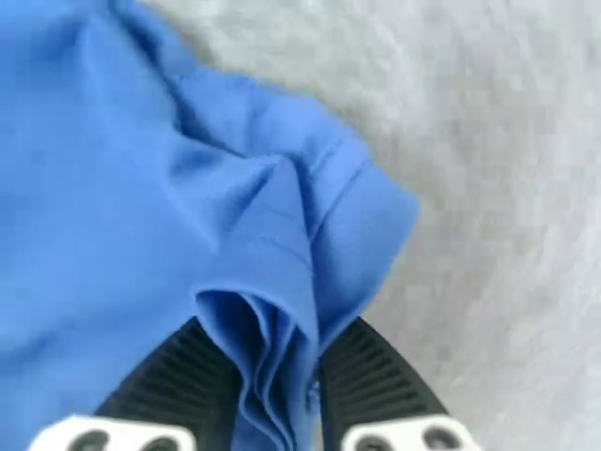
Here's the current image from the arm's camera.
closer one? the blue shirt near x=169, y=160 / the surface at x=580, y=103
Closer: the blue shirt near x=169, y=160
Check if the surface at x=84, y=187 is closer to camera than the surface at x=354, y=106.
Yes.
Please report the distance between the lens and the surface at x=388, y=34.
About 14.2 cm.
